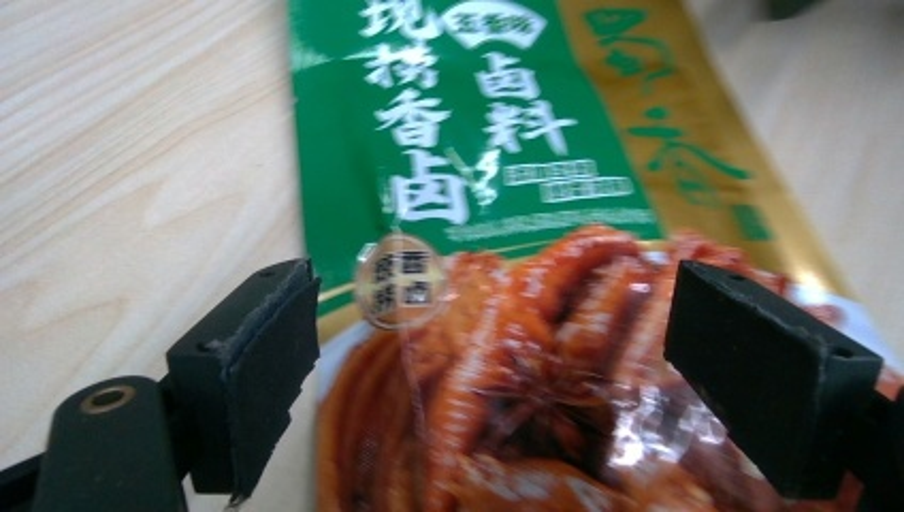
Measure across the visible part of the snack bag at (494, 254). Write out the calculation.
True size: about 15.6 cm
Endpoints: (312, 254), (821, 254)
Size in the image = 821 - 312 = 509 px
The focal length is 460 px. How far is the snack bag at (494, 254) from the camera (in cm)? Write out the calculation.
Distance = focal length * true size / size in the image = 460 * 15.6 / 509 = 14.1 cm
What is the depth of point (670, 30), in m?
0.187
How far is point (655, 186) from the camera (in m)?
0.141
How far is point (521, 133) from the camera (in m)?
0.145
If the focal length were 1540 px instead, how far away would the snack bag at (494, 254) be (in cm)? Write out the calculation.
Distance = focal length * true size / size in the image = 1540 * 15.6 / 509 = 47.2 cm
